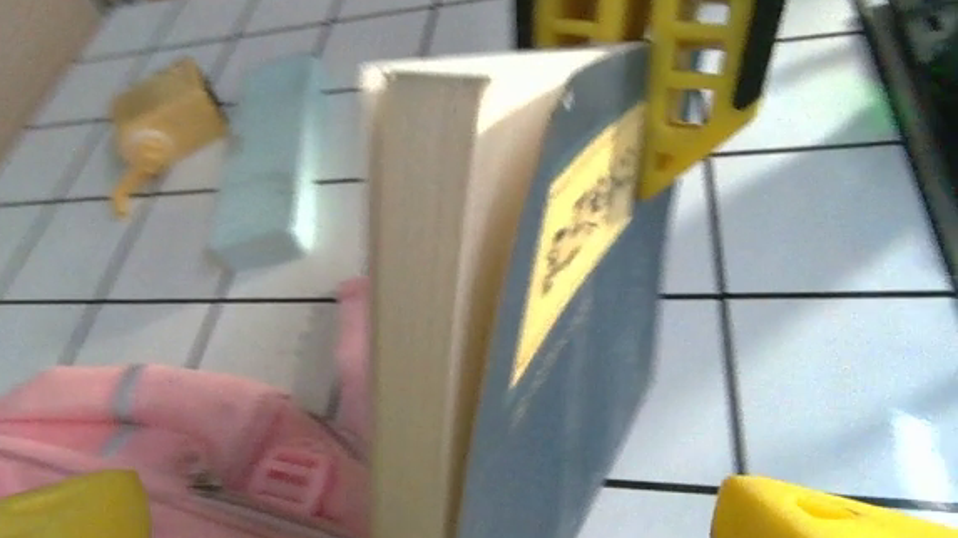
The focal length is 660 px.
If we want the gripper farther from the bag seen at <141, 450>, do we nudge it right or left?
Right.
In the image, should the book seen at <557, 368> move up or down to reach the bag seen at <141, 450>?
Down.
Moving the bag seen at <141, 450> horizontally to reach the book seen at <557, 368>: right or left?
Right.
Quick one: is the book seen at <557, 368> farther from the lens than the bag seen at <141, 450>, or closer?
Closer.
